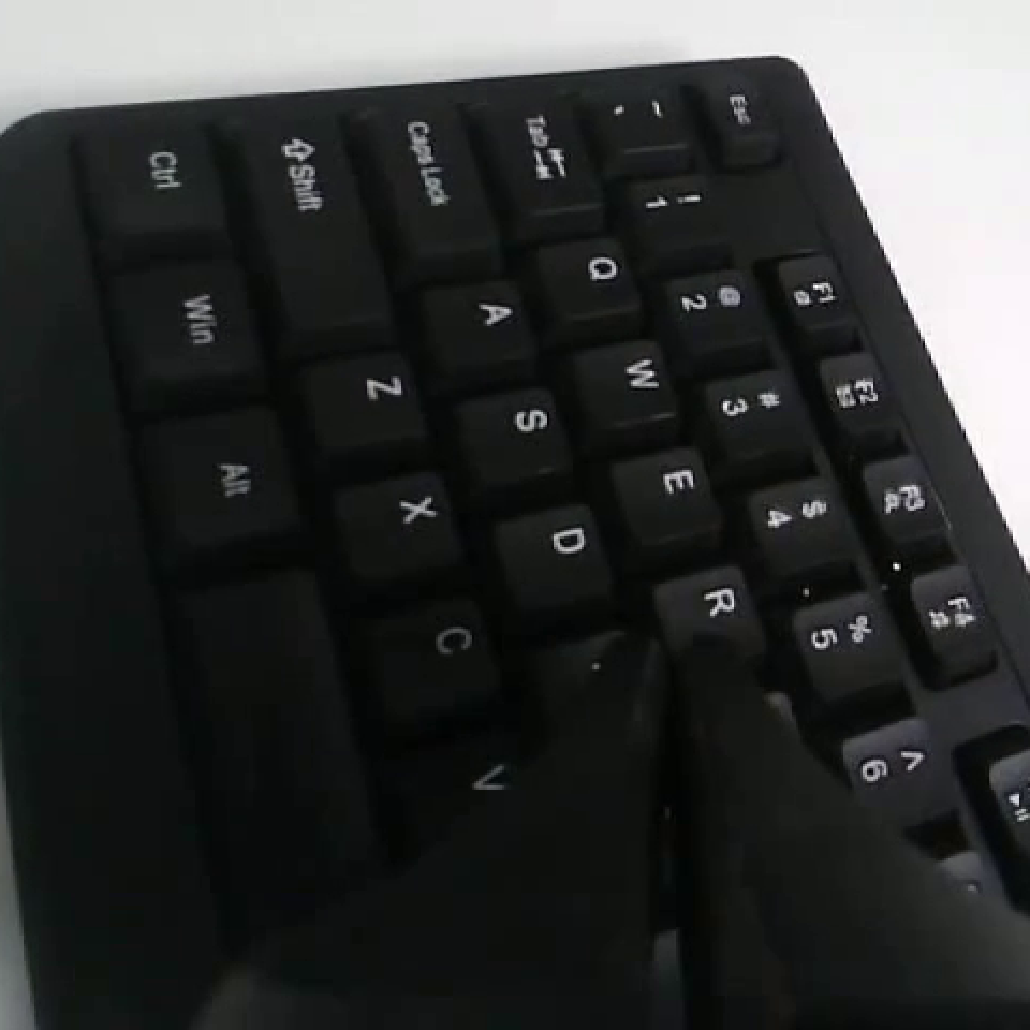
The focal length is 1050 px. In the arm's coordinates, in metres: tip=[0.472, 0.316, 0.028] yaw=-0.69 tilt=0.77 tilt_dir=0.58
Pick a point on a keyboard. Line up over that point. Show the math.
Keyboard: at (297, 365)
Spot straight below the gripper: (622, 784)
Gap right in the picture ≈ -0.047 m
Gap up in the picture ≈ 0.054 m
Picture right, in the arm's axes = (cos(yaw), sin(yaw)) = (cos(-0.69), sin(-0.69)) = (0.771, -0.637)
Picture up, in the arm's axes = (-sin(yaw), cos(yaw)) = (0.637, 0.771)
Move = gap right * picture right + gap up * picture up = -0.047 * (0.771, -0.637) + 0.054 * (0.637, 0.771) = (-0.002, 0.072) m
New position = tip + move = (0.472, 0.316) + (-0.002, 0.072) = (0.470, 0.388) m
Distance to move = sqrt((-0.002)^2 + 0.072^2) = 0.072 m
Already lined up (within 0.02 m)? 0.072 >= 0.02, so no
